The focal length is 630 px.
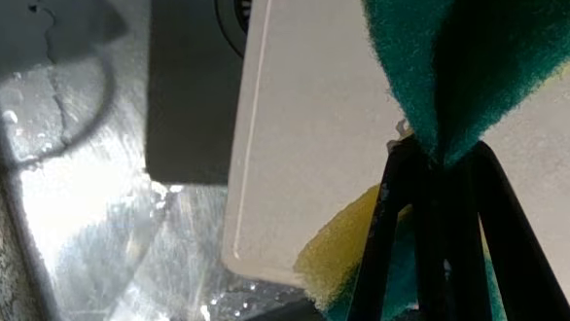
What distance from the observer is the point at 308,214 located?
330mm

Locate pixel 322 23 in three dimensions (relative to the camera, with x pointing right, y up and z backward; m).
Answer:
(0.019, 0.067, -0.313)

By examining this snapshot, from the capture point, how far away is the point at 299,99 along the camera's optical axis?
1.049 ft

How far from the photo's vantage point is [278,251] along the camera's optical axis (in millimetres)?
334

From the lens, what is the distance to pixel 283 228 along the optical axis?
1.090 feet

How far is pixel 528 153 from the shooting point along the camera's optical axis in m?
0.316

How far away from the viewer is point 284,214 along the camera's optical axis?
33.1 centimetres

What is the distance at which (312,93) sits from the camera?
1.045 ft

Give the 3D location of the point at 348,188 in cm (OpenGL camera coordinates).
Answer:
(3.4, -1.4, -32.6)

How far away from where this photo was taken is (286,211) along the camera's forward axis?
0.330m

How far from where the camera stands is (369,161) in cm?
32.3
